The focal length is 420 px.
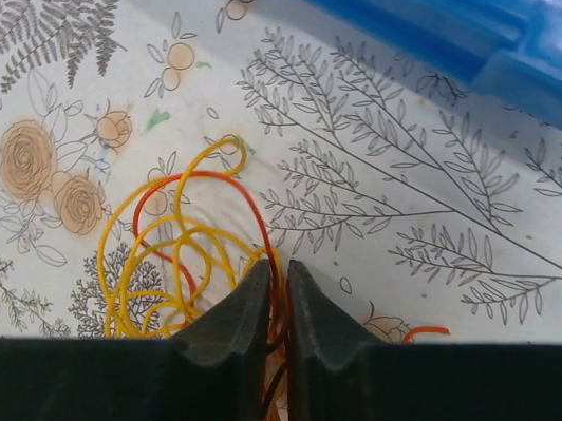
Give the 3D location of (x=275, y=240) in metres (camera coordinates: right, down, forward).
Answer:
(-0.002, 0.011, 0.155)

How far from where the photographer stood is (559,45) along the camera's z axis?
2.95 inches

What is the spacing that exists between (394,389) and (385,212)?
11.4cm

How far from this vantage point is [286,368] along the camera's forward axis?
0.502 feet

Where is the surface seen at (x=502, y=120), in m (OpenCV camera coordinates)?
(0.069, -0.028, 0.128)

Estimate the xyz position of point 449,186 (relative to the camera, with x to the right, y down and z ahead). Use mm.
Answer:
(54, -8, 134)

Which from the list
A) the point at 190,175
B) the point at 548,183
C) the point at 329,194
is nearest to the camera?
the point at 548,183

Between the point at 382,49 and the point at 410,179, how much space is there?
45 mm

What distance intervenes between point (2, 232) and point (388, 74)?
0.653 feet

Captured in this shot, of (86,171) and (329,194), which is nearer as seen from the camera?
(329,194)

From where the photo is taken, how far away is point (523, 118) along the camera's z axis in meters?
0.126

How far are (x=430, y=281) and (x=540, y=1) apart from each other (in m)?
0.086

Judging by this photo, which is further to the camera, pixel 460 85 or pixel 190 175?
pixel 190 175

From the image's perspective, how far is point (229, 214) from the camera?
6.38 inches

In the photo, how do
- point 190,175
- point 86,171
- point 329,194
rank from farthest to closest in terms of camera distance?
point 86,171
point 190,175
point 329,194

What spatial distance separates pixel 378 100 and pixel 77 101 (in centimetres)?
13.5

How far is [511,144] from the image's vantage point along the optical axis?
0.416 ft

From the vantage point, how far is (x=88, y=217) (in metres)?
0.188

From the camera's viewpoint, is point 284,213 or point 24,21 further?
point 24,21

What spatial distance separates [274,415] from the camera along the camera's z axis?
0.503 feet

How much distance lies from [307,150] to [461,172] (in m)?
0.052

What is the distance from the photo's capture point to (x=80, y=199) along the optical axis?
0.190m

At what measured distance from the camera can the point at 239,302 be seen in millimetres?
102
